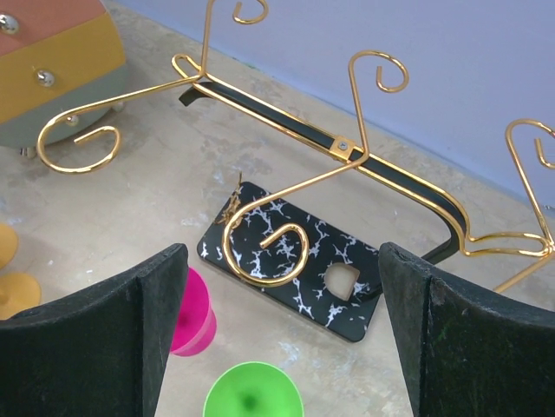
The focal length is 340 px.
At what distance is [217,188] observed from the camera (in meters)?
0.547

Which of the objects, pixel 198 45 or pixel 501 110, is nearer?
pixel 501 110

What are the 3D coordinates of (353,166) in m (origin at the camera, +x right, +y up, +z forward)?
(0.051, 0.034, 0.249)

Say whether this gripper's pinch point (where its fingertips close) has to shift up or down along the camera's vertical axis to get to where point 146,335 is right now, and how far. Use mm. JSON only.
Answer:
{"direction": "down", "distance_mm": 23}

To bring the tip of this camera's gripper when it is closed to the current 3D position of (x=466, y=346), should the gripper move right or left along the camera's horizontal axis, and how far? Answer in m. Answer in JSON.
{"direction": "right", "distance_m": 0.044}

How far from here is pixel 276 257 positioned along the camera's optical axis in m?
0.491

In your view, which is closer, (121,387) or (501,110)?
(121,387)

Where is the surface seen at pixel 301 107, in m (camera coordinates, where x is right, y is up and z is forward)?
(0.034, 0.199, 0.640)

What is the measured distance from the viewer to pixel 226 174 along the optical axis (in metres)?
0.559

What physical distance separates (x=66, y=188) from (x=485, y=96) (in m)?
0.660

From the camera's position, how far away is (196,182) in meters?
0.547

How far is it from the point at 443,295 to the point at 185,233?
0.461 m

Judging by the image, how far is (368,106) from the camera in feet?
2.084

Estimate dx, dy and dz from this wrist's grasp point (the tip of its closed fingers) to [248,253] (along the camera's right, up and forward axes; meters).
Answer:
(-0.049, -0.041, 0.339)

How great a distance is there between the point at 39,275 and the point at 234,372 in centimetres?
33.3

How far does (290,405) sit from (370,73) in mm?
516

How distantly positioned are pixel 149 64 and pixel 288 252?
447mm

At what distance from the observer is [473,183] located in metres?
0.614

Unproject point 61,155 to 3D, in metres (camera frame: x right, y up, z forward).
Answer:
(-0.353, 0.091, 0.535)

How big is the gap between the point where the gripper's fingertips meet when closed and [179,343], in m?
0.201

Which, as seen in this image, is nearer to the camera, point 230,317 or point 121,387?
point 121,387

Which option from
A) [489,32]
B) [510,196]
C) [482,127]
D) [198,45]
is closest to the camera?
[489,32]

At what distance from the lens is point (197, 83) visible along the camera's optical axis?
0.274 metres

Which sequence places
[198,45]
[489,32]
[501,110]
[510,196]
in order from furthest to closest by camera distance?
[198,45] → [510,196] → [501,110] → [489,32]

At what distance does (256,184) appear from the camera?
55.7 centimetres

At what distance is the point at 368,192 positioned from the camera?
0.579 m

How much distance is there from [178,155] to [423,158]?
437mm
